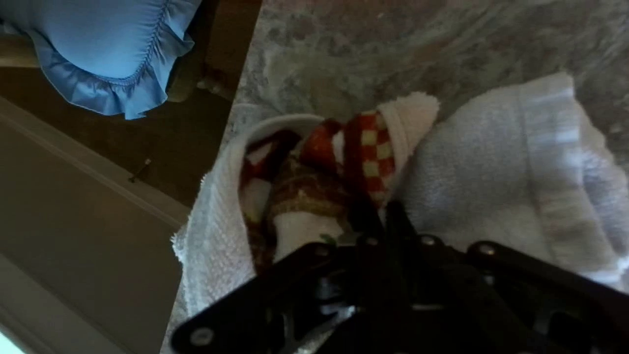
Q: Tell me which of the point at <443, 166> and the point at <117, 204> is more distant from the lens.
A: point at <117, 204>
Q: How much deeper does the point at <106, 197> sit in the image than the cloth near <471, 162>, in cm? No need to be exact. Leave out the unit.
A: 71
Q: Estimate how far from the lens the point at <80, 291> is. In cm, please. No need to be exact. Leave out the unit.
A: 55
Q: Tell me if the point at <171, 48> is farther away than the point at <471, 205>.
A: Yes.
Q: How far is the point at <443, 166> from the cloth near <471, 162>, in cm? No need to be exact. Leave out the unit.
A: 1
